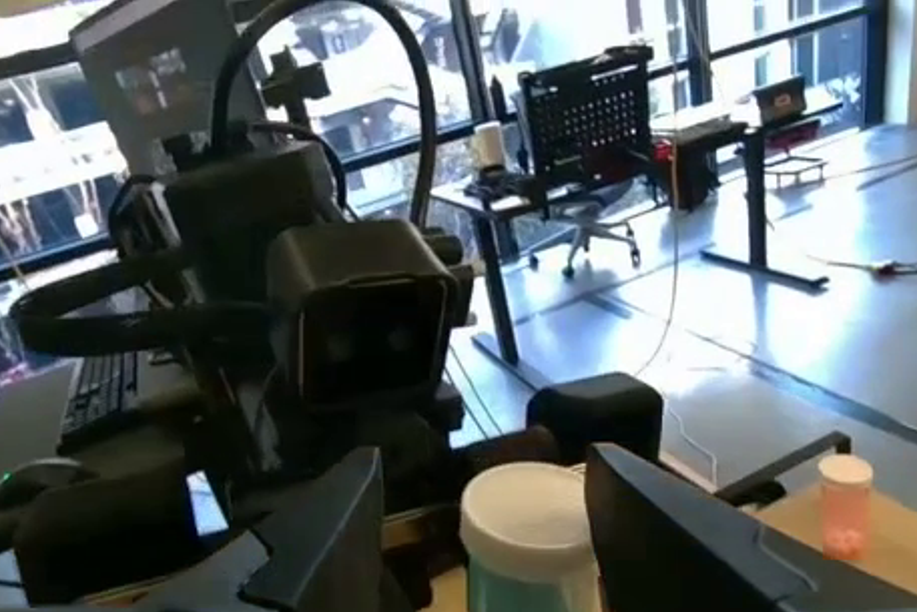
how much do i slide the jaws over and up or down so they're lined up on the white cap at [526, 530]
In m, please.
0.005 m right, then 0.009 m down.

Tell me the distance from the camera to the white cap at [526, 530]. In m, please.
0.109 m.

